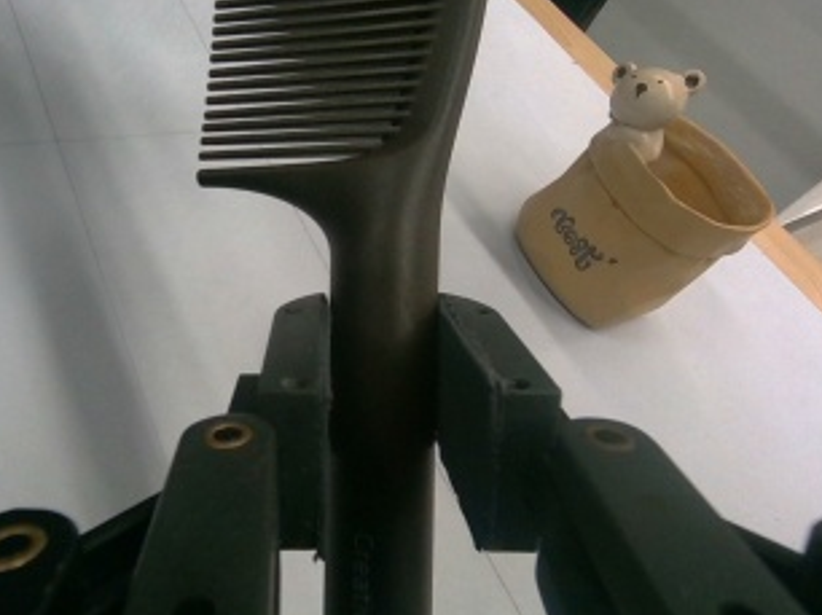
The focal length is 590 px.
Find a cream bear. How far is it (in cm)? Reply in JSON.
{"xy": [651, 95], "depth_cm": 22.9}
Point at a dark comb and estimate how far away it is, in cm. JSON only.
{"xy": [366, 116], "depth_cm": 8.5}
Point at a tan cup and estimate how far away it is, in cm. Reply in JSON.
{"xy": [632, 237], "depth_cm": 24.6}
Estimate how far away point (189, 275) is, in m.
0.235
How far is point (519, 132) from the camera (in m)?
0.373
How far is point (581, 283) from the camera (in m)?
0.271
